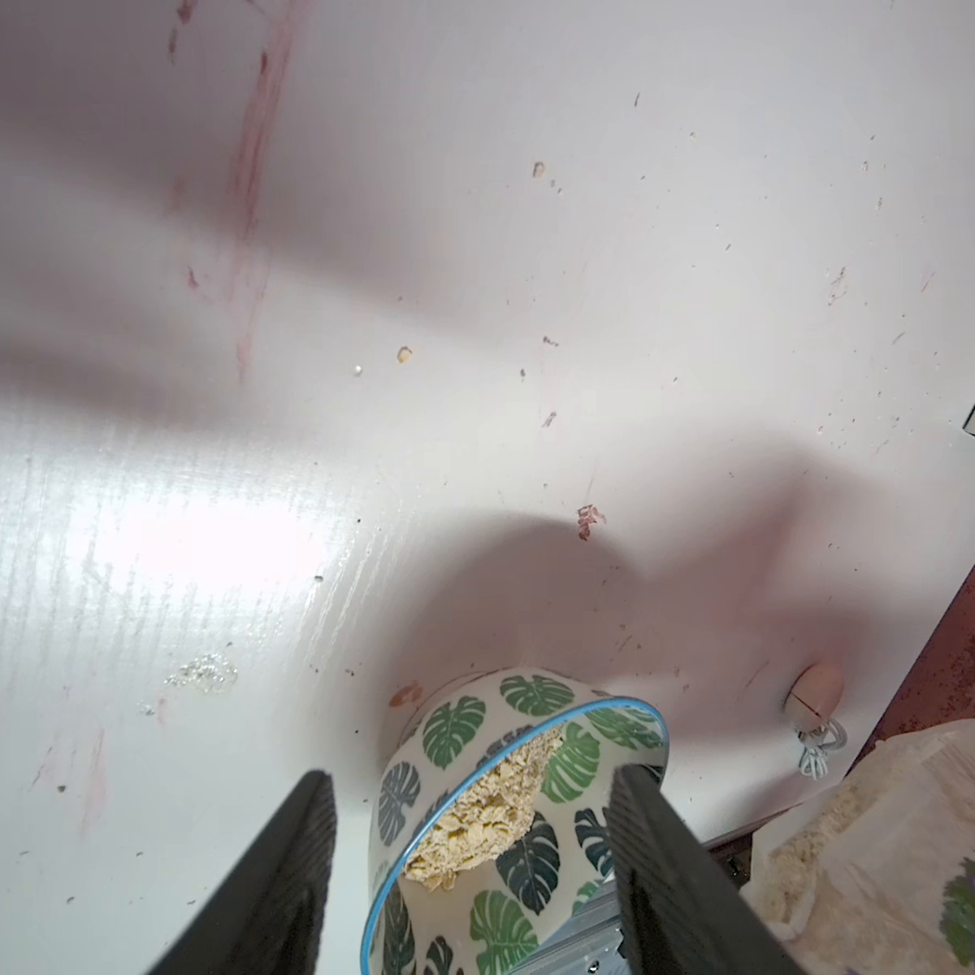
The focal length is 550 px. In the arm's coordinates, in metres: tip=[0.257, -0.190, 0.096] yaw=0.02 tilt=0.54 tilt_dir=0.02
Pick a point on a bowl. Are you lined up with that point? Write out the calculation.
Bowl: pixel (475, 929)
Where the gripper would land: (322, 550)
Error right in the image ≈ 0.027 m
Error up in the image ≈ -0.147 m
Image right, in the arm's axes = (cos(yaw), sin(yaw)) = (cos(0.02), sin(0.02)) = (1.000, 0.020)
Image up, in the arm's axes = (-sin(yaw), cos(yaw)) = (-0.020, 1.000)
Move = error right × image right + error up × image up = 0.027 × (1.000, 0.020) + (-0.147) × (-0.020, 1.000) = (0.030, -0.146) m
Target = tip + move = (0.257, -0.190) + (0.030, -0.146) = (0.287, -0.336) m
Distance to move = √(0.030² + (-0.146)²) = 0.149 m
Lined up (within 0.02 m)? 0.149 ≥ 0.02, so no
